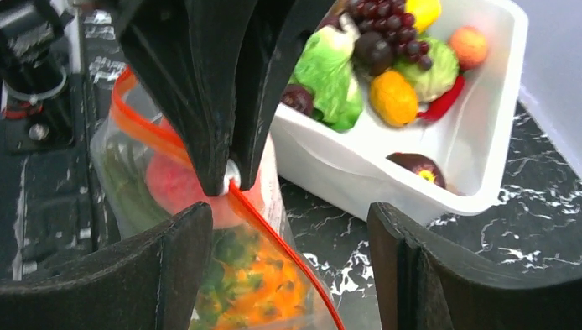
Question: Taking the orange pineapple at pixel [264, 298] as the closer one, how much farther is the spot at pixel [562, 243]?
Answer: 10.5 inches

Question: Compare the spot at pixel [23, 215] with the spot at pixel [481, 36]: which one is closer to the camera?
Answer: the spot at pixel [23, 215]

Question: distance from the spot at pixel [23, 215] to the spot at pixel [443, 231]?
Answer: 19.4 inches

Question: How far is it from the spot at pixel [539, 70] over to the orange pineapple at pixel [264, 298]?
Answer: 26.7 inches

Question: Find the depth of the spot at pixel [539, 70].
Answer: 25.2 inches

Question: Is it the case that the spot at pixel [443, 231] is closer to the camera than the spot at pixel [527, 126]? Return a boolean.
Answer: true

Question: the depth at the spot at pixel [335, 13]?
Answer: 23.4 inches

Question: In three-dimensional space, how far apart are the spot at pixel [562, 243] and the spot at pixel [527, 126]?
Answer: 8.7 inches

